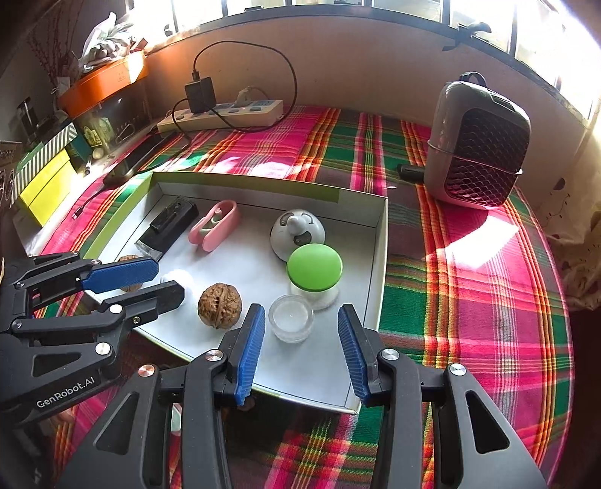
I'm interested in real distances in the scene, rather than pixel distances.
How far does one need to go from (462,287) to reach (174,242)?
253 mm

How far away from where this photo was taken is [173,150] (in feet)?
1.051

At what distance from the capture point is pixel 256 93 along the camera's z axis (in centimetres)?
38.4

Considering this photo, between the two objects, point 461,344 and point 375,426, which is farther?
point 461,344

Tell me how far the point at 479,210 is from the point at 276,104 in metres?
0.344

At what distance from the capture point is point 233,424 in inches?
4.14

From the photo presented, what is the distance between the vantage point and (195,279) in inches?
6.61

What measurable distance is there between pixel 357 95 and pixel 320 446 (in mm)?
487

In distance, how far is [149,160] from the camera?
0.309 metres

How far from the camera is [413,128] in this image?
1.135 ft

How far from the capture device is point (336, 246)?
182mm

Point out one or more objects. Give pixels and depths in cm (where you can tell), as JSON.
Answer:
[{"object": "grey fan heater", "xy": [475, 146], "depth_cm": 15.2}, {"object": "power strip", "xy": [222, 112], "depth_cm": 34.4}, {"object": "green-lidded jar", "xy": [315, 269], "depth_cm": 13.4}, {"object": "small clear jar", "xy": [292, 318]}]

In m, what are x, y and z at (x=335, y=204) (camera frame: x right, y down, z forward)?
(0.028, -0.032, 0.184)

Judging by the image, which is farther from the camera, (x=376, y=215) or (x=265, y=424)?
(x=376, y=215)

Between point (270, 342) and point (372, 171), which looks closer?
point (270, 342)

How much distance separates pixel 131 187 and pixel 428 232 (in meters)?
0.375

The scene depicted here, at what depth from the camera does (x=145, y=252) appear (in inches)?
6.52

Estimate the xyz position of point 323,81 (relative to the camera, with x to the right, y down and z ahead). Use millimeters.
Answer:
(43, -308, 358)
